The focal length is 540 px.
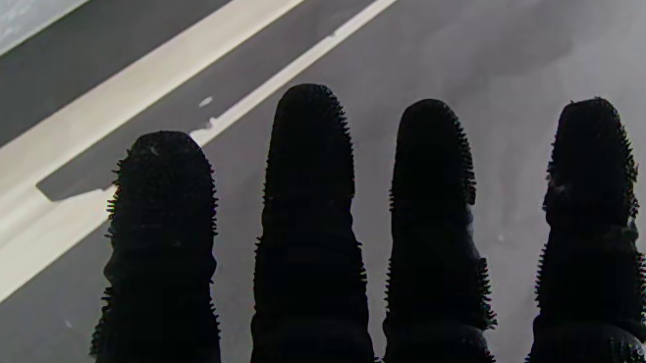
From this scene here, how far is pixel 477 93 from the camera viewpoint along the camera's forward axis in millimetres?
666

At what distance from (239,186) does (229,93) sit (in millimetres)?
97

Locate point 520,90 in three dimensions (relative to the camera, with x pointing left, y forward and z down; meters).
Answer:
(-0.267, 0.686, -0.121)

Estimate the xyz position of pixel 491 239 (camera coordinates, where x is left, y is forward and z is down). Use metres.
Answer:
(-0.220, 0.686, 0.078)

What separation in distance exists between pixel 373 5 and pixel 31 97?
13.54 inches

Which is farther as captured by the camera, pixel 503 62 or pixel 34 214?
pixel 503 62

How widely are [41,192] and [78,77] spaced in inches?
4.10

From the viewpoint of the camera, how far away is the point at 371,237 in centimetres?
62.9

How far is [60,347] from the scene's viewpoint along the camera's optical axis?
0.538 m

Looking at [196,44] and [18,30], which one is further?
[196,44]

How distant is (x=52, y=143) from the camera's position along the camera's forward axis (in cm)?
52.6

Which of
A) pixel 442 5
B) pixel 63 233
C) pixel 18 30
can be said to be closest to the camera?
pixel 18 30

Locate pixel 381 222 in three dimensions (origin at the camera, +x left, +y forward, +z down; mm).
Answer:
(-70, 631, 47)

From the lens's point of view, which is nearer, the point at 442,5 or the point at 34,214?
the point at 34,214

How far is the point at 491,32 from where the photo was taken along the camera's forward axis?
665 mm

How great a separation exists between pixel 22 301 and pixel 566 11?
0.708 metres

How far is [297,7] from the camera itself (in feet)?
1.925

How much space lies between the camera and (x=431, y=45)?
0.640 meters

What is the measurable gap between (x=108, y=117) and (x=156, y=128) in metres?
0.041

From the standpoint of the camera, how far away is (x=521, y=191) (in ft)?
2.295

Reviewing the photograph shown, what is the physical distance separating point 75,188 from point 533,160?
53.0cm

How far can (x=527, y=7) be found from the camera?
0.680 meters

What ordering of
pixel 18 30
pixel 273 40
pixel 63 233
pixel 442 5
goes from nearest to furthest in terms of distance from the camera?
1. pixel 18 30
2. pixel 63 233
3. pixel 273 40
4. pixel 442 5
